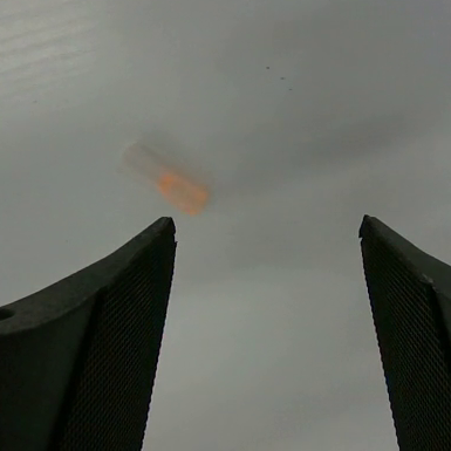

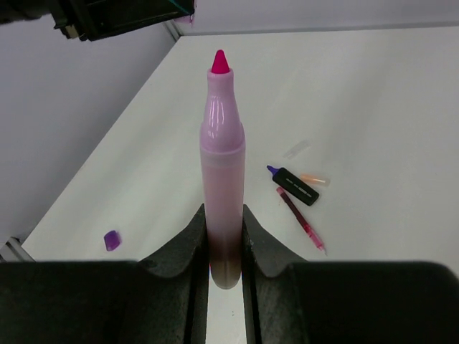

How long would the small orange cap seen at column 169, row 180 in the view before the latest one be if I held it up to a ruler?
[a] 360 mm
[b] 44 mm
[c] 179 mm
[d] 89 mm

b

